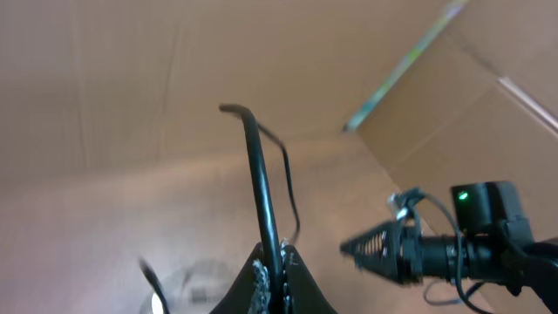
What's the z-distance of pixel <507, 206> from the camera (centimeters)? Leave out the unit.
34.3
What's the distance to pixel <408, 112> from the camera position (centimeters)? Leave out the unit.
94.0
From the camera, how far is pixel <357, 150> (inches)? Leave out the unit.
41.3
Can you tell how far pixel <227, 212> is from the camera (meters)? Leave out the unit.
0.684
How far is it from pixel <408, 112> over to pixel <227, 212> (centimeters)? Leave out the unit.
67.5
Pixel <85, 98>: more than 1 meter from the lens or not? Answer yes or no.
No.
